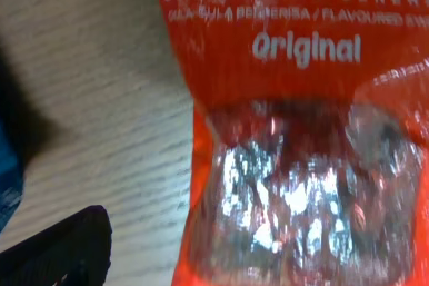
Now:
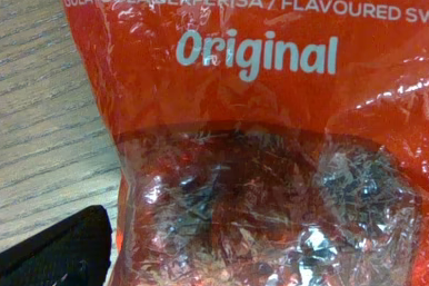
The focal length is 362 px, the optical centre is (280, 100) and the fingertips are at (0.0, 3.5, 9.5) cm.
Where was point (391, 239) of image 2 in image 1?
[401, 181]
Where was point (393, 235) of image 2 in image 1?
[402, 178]
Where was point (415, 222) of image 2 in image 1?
[417, 168]
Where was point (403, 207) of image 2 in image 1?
[408, 156]
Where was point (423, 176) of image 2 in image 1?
[422, 133]
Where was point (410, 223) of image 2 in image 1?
[414, 169]
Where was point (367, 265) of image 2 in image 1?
[385, 200]
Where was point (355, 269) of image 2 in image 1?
[376, 203]
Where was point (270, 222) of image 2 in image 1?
[317, 164]
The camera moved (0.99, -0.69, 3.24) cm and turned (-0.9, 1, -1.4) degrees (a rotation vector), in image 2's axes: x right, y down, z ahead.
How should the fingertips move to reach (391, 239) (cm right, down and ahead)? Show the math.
Same point in image 1: (401, 181)
Lens distortion: small
With the camera's turn undone = (401, 181) rotated by (0.9, -1, 1.4) degrees = (392, 177)
Shift in y = 177 − 239 = -62 px
Pixels from centre = 177 − 100 = 77 px
Depth = (focal length × move down − pixels from centre × move ahead) ÷ shift = (362 × (-0.69) − 77 × 3.24) ÷ (-62) = (-249.78 − 249.48) ÷ (-62) = -499.26 ÷ (-62) = 8.1 cm
Right of the camera = (x − centre x) × depth ÷ focal length = (391 − 280) × 8.1 ÷ 362 = 2.5 cm
Down from the camera = (y − centre y) × depth ÷ focal length = (239 − 100) × 8.1 ÷ 362 = 3.1 cm
From the fingertips = (right, down, depth) − fingertips = (2.5, 3.1, 8.1) − (0.0, 3.5, 9.5) = (2.5, -0.4, -1.4) cm
Between the fingers? maybe
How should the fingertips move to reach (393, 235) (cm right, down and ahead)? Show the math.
Same point in image 1: (402, 178)
Lens distortion: small
With the camera's turn undone = (402, 178) rotated by (0.9, -1, 1.4) degrees = (393, 174)
Shift in y = 174 − 235 = -61 px
Pixels from centre = 174 − 100 = 74 px
Depth = (focal length × move down − pixels from centre × move ahead) ÷ shift = (362 × (-0.69) − 74 × 3.24) ÷ (-61) = (-249.78 − 239.76) ÷ (-61) = -489.54 ÷ (-61) = 8.0 cm
Right of the camera = (x − centre x) × depth ÷ focal length = (393 − 280) × 8.0 ÷ 362 = 2.5 cm
Down from the camera = (y − centre y) × depth ÷ focal length = (235 − 100) × 8.0 ÷ 362 = 3.0 cm
From the fingertips = (right, down, depth) − fingertips = (2.5, 3.0, 8.0) − (0.0, 3.5, 9.5) = (2.5, -0.5, -1.5) cm
Between the fingers? maybe
